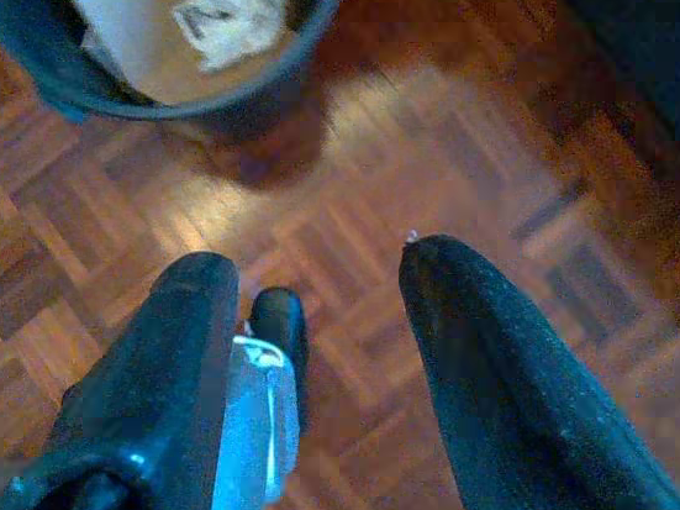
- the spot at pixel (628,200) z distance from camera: 0.693 m
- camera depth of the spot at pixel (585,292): 0.695 m
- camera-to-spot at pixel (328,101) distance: 0.652 m
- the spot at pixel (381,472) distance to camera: 0.684 m
